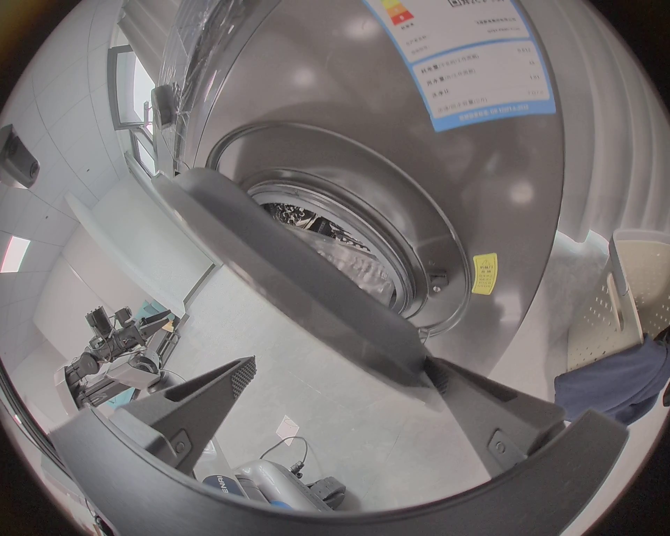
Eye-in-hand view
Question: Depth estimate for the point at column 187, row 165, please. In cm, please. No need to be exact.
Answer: Estimated at 21cm.

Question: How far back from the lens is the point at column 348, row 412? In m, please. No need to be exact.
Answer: It's roughly 0.52m from the lens.

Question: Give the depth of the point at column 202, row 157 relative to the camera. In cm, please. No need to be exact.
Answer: The camera is 19cm from the point at column 202, row 157.

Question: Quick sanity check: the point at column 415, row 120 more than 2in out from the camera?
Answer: Yes.

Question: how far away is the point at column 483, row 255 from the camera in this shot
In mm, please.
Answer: Roughly 119mm.

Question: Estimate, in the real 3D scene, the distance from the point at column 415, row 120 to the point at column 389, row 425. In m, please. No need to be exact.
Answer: Roughly 0.66m in a straight line.

